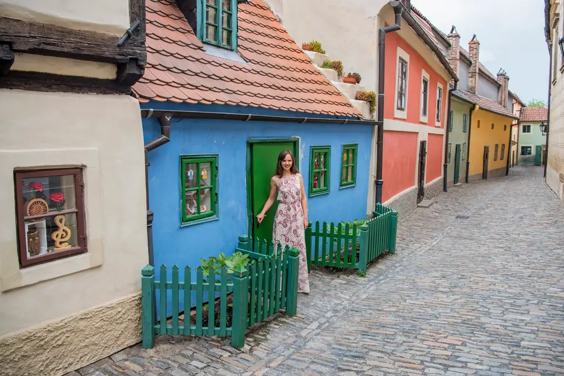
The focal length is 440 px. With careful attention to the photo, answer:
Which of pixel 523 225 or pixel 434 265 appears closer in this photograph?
pixel 434 265

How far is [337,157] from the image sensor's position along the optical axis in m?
8.85

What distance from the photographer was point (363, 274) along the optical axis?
7376 mm

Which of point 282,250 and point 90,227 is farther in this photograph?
point 282,250

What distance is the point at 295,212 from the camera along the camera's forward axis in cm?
631

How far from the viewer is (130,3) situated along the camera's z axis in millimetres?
4306

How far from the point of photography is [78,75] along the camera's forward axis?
157 inches

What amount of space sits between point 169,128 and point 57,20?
5.10ft

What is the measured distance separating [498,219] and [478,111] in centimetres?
1458

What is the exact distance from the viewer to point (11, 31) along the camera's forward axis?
3.44 m

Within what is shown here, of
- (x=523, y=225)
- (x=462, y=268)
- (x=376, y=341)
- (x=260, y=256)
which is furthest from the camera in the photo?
(x=523, y=225)

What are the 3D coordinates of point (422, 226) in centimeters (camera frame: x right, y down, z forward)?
(381, 105, 1185)

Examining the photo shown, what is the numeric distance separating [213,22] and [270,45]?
5.96 ft

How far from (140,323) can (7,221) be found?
1.77 meters

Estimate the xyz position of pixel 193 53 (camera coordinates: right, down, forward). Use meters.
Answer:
(-1.24, -1.88, 6.16)

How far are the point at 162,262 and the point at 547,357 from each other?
4.27m

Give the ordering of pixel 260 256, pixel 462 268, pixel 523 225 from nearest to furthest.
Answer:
1. pixel 260 256
2. pixel 462 268
3. pixel 523 225

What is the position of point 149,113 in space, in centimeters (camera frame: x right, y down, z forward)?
(-139, -79, 464)

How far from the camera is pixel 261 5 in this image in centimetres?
934

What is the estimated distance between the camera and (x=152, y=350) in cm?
456

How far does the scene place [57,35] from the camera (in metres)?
3.73

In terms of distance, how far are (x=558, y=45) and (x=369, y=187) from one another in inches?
481

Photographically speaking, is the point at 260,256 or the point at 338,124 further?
the point at 338,124
